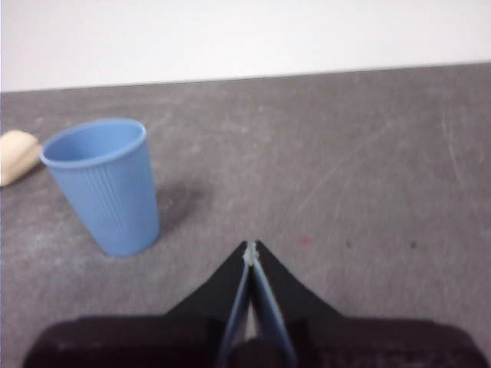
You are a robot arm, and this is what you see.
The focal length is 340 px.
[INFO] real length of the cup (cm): 12
